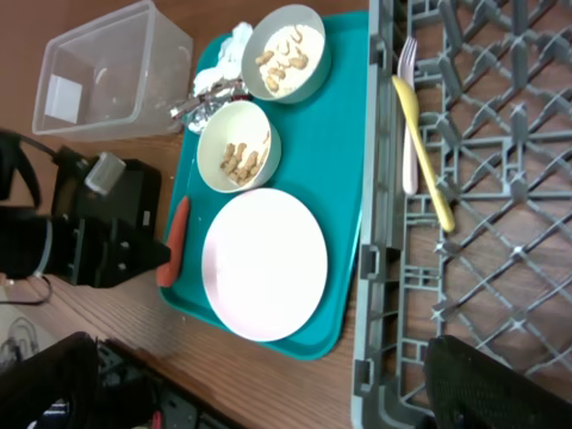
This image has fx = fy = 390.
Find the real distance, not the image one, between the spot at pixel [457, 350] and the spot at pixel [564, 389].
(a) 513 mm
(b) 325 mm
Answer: (b)
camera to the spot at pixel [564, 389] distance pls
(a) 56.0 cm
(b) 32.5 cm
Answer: (b)
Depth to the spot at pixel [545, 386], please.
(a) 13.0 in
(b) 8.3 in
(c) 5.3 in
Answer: (a)
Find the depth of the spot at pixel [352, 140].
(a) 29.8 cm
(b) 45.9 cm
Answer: (b)
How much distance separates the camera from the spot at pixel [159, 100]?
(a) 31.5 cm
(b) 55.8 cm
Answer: (b)
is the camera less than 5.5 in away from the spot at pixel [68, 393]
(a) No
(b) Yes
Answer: (b)
